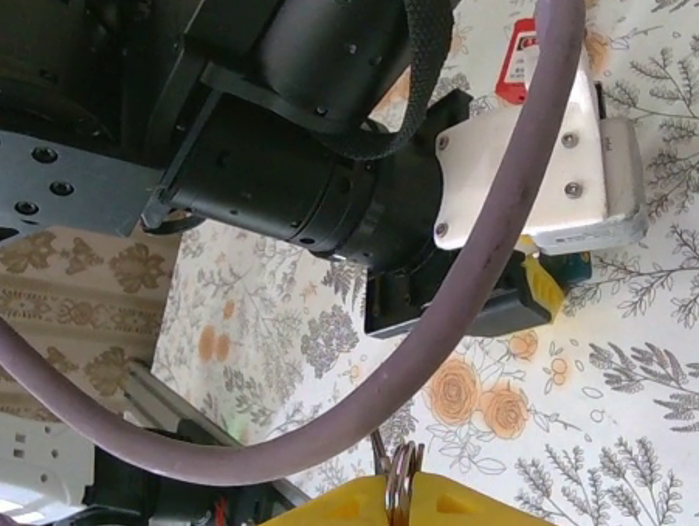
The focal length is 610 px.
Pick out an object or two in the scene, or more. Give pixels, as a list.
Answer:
- metal key ring (400, 475)

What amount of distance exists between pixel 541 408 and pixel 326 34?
0.223 meters

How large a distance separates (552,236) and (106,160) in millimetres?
147

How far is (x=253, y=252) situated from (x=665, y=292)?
414 mm

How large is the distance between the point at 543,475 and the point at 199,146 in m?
0.230

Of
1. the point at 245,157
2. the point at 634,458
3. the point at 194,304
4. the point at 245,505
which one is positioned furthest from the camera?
the point at 194,304

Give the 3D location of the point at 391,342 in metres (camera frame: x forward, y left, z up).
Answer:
(0.413, -0.029, -0.054)

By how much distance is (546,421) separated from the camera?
0.997ft

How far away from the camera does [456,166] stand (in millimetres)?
241

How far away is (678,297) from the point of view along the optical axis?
26.3 centimetres

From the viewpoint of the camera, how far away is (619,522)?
26.3 centimetres

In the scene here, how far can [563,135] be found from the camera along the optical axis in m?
0.209

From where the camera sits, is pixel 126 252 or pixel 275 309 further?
pixel 126 252

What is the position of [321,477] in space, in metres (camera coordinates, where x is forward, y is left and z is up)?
(0.446, 0.020, -0.158)

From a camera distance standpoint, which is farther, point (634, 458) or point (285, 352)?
point (285, 352)

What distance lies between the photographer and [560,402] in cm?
30.0

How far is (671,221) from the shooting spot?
27.2 centimetres

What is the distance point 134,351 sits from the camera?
0.833 m
